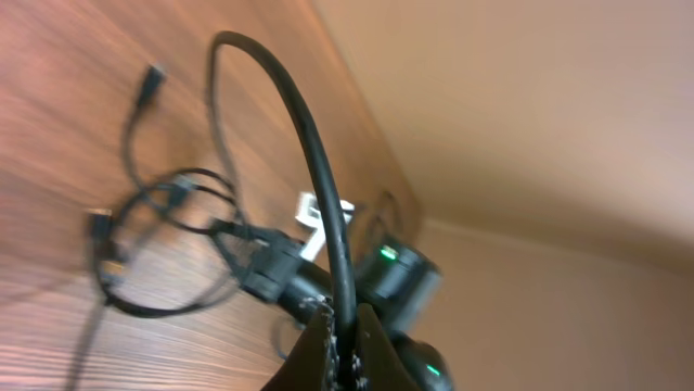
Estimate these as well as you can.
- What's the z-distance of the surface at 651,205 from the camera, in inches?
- 24.1 inches
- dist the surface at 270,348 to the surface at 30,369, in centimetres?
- 31.8 centimetres
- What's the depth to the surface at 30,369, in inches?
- 11.9 inches
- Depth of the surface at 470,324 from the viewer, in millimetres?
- 892 millimetres
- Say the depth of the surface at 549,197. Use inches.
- 28.1 inches
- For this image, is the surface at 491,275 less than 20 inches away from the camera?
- No
